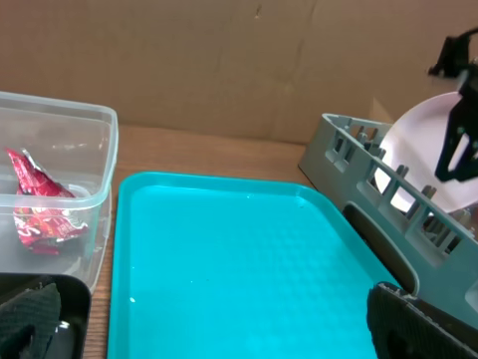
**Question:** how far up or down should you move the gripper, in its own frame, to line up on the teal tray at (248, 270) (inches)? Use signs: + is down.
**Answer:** 6.4

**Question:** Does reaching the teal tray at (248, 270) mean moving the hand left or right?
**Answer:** right

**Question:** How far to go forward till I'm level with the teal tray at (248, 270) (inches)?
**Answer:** 7.6

